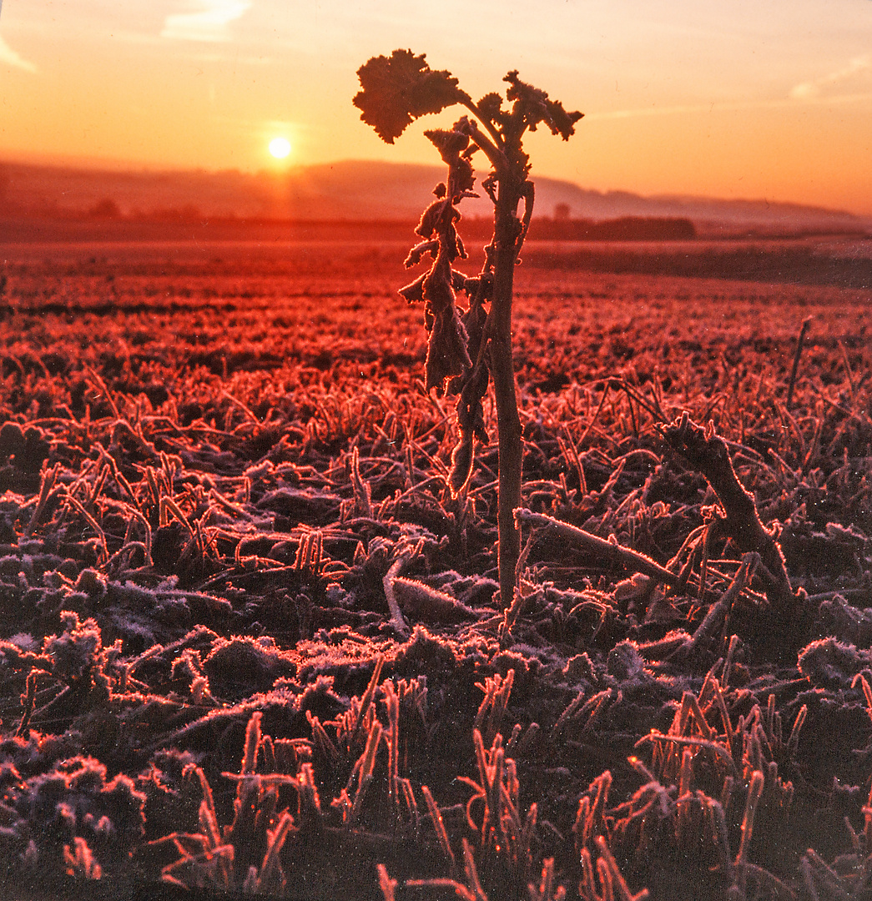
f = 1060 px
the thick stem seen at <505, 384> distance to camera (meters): 0.669
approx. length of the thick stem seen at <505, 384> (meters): 0.270
